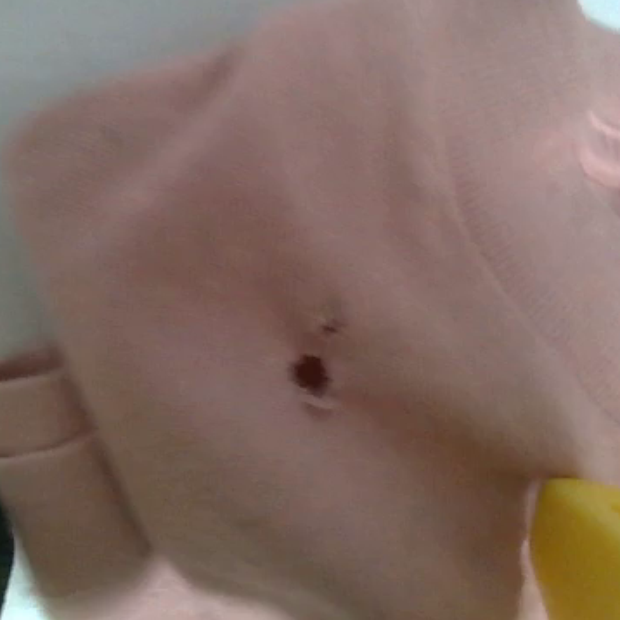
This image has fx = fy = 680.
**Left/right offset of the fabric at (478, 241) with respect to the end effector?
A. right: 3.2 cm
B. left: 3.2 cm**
A

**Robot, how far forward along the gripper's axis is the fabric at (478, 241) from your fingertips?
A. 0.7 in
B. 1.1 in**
B

